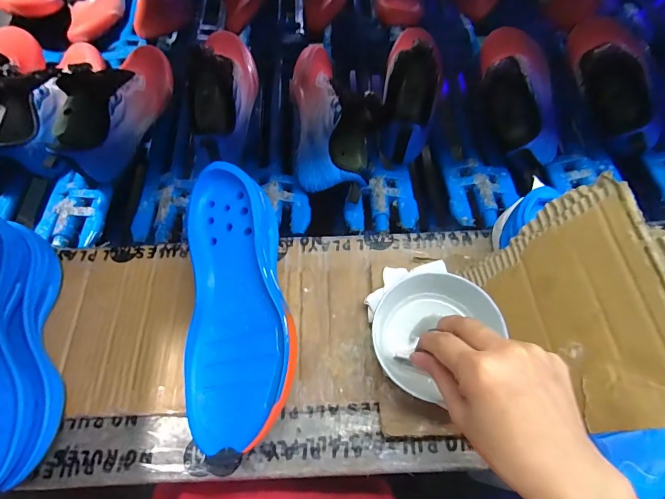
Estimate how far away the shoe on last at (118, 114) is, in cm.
54.1
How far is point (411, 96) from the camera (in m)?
0.47
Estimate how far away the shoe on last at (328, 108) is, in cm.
53.3
